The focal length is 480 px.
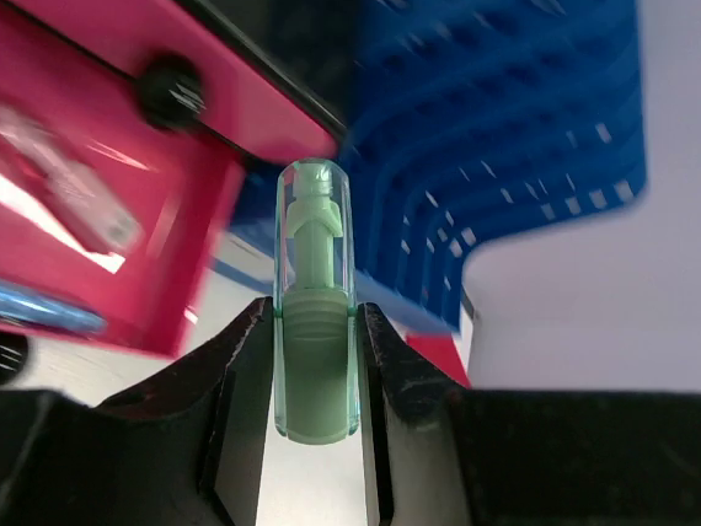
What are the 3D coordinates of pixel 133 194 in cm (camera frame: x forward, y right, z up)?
(25.3, -11.6, 3.7)

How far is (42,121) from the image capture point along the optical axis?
0.210 m

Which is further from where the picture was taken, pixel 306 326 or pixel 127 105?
pixel 127 105

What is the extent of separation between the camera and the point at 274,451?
0.448 metres

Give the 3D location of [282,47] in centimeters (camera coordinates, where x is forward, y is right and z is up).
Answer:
(18.8, -2.7, 8.5)

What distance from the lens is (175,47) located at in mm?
170

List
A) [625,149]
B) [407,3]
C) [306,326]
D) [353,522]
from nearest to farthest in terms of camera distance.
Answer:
[306,326]
[407,3]
[625,149]
[353,522]

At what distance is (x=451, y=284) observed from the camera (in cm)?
51.8

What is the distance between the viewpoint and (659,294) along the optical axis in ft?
2.670

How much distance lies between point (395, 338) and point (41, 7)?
161 mm

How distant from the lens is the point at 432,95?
0.354 meters

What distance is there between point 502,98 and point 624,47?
77 millimetres

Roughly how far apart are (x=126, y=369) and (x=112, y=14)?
0.238m

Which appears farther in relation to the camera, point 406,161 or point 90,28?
point 406,161

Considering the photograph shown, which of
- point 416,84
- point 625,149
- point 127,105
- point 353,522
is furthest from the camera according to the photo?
point 353,522

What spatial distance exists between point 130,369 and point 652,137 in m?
0.594

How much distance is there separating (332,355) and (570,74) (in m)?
0.280

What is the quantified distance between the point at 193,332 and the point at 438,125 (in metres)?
0.244

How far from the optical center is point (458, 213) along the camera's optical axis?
48.5cm

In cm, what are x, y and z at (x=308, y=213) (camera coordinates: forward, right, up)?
(14.2, -1.3, 1.5)

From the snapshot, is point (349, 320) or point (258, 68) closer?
point (349, 320)

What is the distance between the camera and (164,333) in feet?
0.837

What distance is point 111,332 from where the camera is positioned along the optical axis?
24.8 cm
